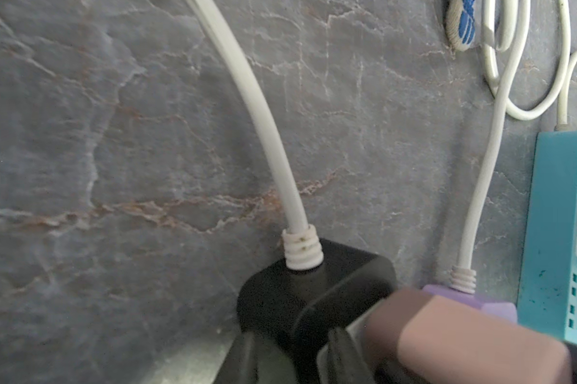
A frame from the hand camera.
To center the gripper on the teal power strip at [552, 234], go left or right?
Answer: Easy: right.
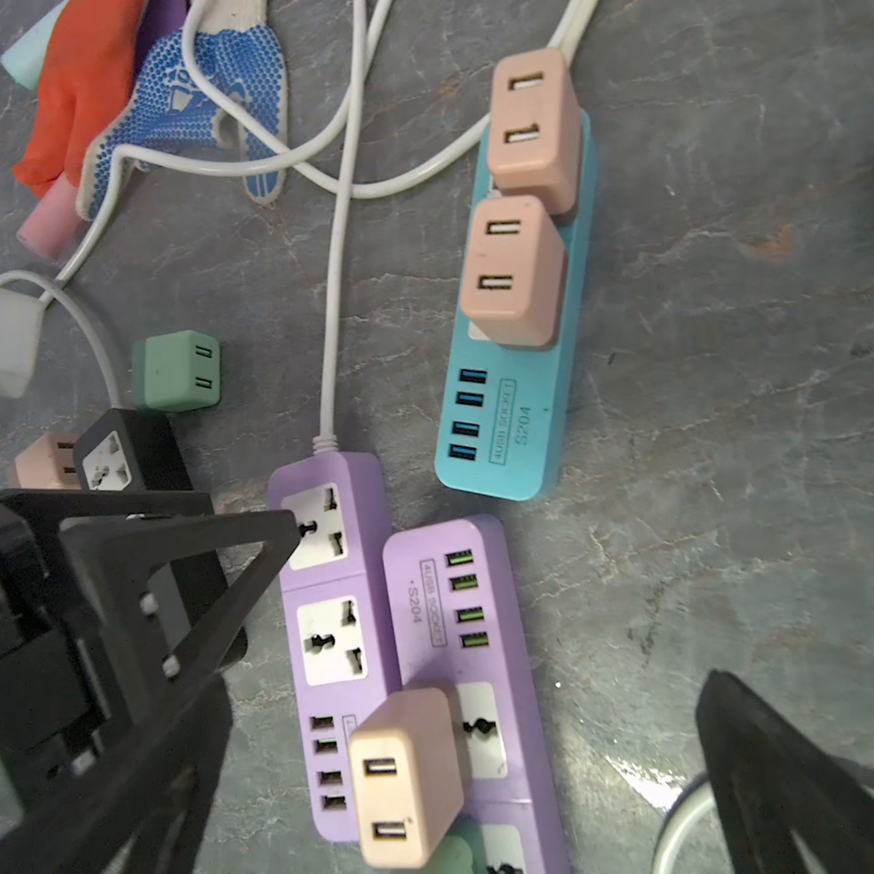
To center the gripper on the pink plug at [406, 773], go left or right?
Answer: Easy: left.
